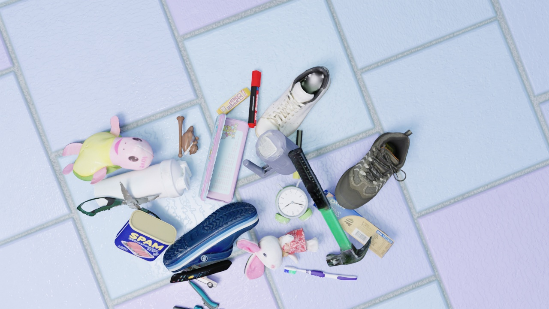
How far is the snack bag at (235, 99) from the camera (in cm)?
99.2
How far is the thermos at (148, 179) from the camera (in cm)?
95.1
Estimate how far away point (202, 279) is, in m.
0.96
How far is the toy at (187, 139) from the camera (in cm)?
97.7
